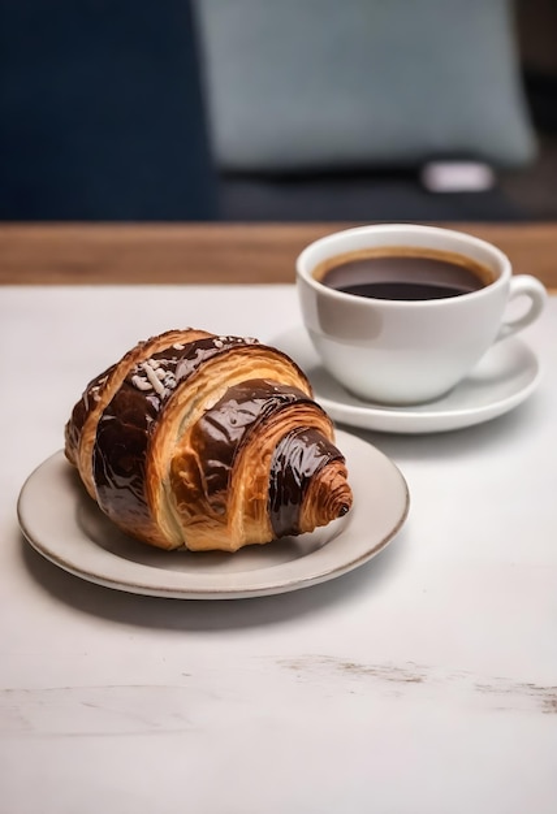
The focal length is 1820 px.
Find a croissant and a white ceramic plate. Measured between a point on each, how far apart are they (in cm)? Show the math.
Croissant: pixel (206, 445), depth ≈ 75.8 cm
White ceramic plate: pixel (210, 571), depth ≈ 76.4 cm
Gap in the image plane ≈ 5.3 cm
Depth gap = 76.4 − 75.8 = 0.6 cm
Distance = √(gap in the image plane² + depth gap²) = √(5.3² + 0.6²) = 5.3 cm
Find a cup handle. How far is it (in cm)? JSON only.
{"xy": [535, 303], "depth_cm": 94.5}
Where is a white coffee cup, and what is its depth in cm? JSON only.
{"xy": [406, 325], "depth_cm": 88.0}
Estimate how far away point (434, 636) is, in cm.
74.3
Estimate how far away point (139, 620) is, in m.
0.75
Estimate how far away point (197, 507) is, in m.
0.76
